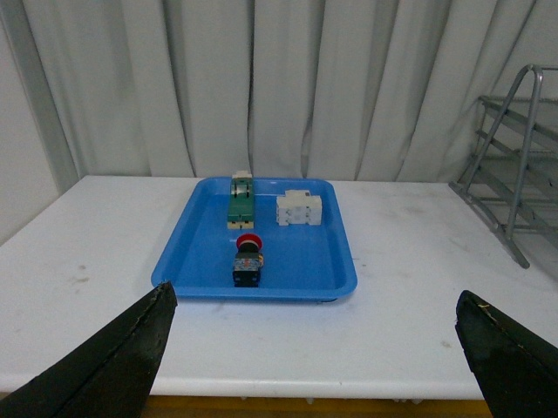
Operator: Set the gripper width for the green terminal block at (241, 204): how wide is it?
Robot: My estimate is 4.4 cm.
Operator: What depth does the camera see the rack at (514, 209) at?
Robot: About 53.2 cm.
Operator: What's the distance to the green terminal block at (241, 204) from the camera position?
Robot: It's roughly 61.5 cm from the lens.
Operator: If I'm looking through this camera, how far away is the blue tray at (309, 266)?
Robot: About 51.5 cm.
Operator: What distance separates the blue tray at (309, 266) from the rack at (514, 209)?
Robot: Close to 33.0 cm.
